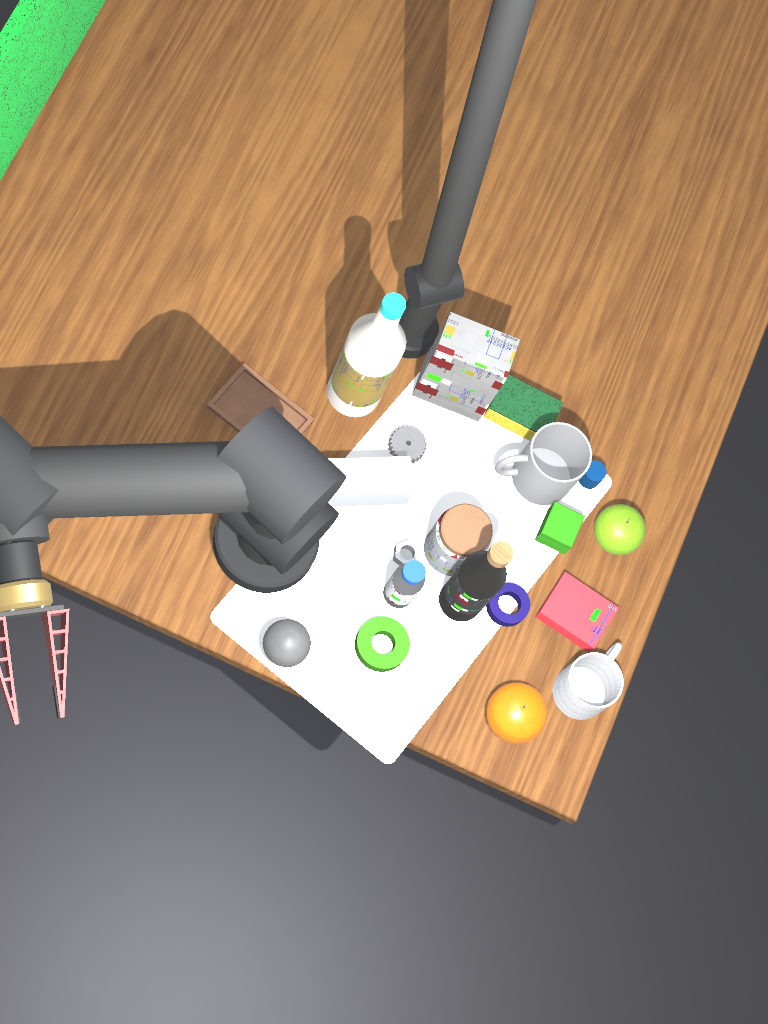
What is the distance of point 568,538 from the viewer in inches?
97.66

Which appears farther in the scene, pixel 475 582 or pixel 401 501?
pixel 401 501

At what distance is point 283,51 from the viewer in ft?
8.78

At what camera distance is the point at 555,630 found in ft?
8.13

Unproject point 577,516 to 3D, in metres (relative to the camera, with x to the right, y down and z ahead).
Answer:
(0.266, 0.006, 2.493)

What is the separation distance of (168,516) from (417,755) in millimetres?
1041

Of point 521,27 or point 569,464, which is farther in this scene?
point 569,464

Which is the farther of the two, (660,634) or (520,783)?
(660,634)

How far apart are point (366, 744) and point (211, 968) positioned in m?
0.93

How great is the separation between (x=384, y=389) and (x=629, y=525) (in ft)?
1.25

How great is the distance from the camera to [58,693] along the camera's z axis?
203.3 centimetres

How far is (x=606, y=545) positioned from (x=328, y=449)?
404 millimetres

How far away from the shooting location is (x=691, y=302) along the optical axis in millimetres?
2673

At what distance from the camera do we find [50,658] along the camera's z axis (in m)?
2.04

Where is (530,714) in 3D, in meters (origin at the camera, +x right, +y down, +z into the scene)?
(0.191, 0.264, 2.359)

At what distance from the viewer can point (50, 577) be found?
2385 mm

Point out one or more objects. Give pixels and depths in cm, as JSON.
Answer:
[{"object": "jar", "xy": [457, 537], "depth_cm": 238.3}, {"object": "block", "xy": [560, 528], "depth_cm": 248.3}]

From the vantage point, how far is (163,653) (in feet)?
10.74
